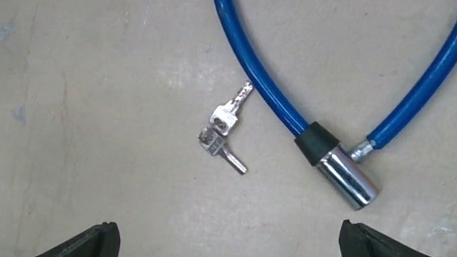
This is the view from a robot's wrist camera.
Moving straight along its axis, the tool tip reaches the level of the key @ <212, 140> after 13 cm.
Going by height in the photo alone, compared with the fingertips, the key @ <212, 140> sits higher.
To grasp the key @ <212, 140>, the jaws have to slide left.
